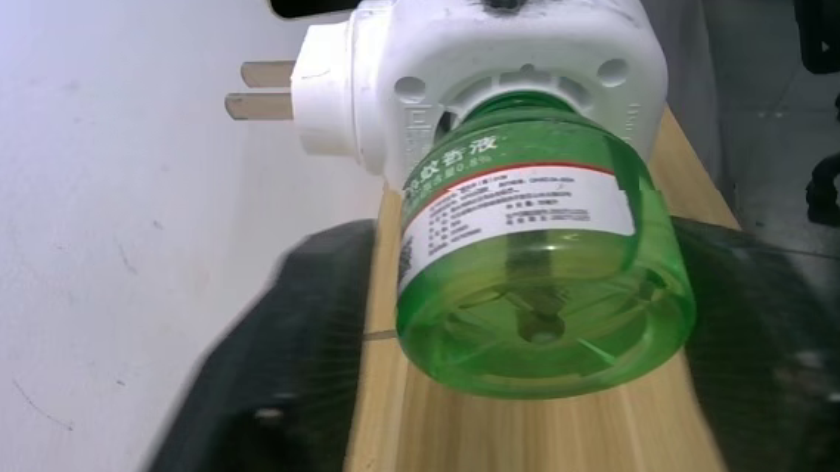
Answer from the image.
width (the green translucent liquid bottle located at (546, 289)): 0.04 m
the green translucent liquid bottle located at (546, 289) depth (from camera): 0.07 m
